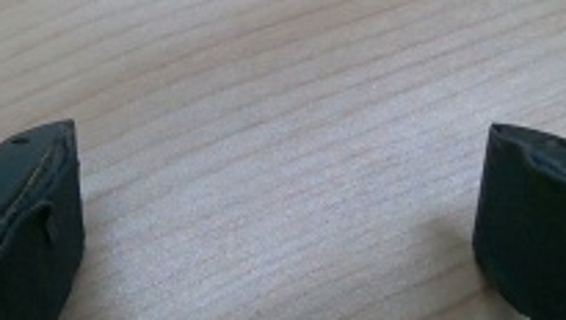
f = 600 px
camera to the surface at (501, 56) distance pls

about 128 mm

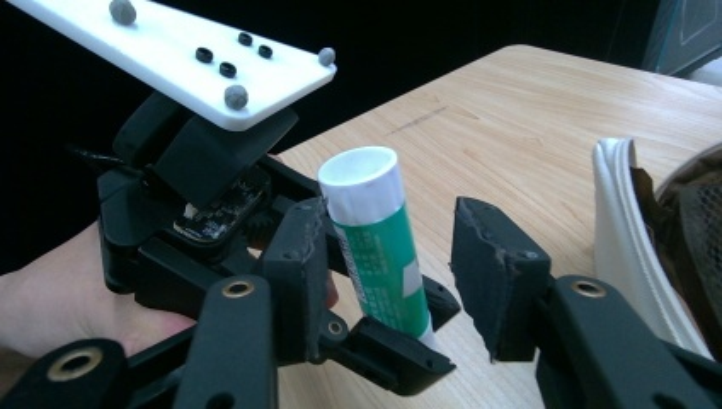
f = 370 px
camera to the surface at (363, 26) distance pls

about 1077 mm

